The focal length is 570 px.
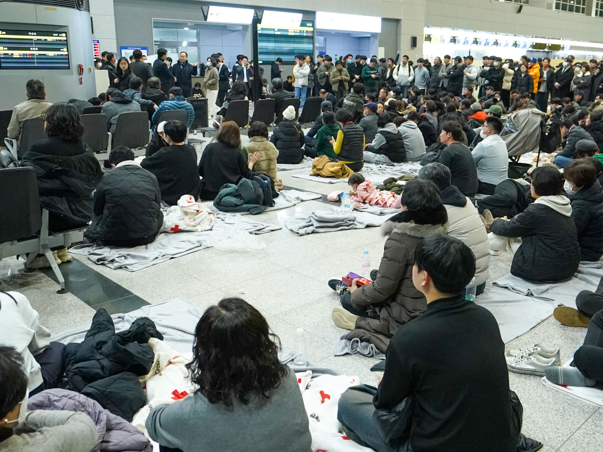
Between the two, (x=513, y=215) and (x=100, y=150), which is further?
(x=100, y=150)

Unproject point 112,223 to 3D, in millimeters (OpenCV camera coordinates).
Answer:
(-1709, -19, 5265)

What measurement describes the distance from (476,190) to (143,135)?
5.05 meters

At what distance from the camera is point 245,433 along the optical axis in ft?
5.54

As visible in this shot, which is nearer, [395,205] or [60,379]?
[60,379]

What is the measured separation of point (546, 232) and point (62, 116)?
395 cm

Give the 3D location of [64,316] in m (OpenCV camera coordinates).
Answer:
(-1.65, 0.63, 4.07)

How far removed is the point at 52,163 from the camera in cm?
473

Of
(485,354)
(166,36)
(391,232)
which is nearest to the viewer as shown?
(485,354)

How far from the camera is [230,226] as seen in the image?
6069 millimetres

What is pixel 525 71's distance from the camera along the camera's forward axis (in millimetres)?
15994

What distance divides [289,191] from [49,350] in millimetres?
5060

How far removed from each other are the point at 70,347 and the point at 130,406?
0.46m

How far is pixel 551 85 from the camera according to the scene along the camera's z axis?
16678mm

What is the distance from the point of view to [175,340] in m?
3.69

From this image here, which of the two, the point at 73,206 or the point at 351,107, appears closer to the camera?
the point at 73,206

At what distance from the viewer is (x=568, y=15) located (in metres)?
32.3

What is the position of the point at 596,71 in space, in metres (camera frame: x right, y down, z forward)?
(7.87, -4.12, 14.92)

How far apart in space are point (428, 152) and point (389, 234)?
5.26 metres

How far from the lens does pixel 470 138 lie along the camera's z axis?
9367 mm

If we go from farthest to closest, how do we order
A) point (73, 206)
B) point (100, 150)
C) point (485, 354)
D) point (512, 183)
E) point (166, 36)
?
point (166, 36) > point (100, 150) > point (512, 183) > point (73, 206) > point (485, 354)

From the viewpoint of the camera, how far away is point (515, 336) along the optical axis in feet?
12.2

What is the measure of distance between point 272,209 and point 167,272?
220 centimetres
